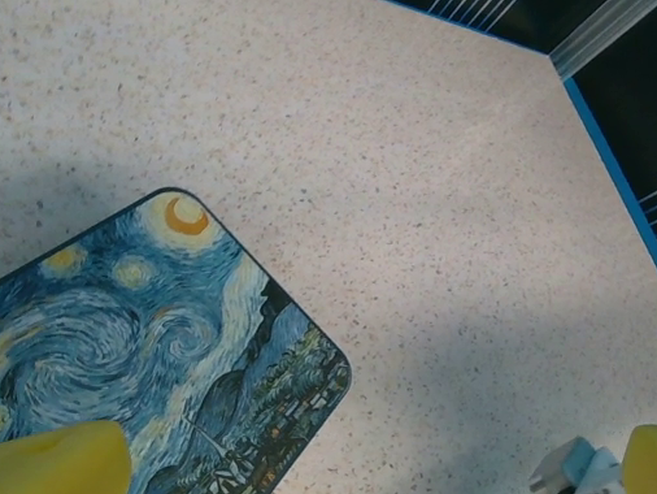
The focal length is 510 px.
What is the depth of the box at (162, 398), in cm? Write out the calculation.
Real size ≈ 12.8 cm
Endpoints: (11, 273), (272, 490)
Size in the image = √((272 - 11)² + (490 - 273)²) = 339 px
Depth = focal length · real size / size in the image = 510 · 12.8 / 339 = 19.3 cm
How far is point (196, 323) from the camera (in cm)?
21.3
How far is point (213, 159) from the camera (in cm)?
34.7
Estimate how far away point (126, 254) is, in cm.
20.9
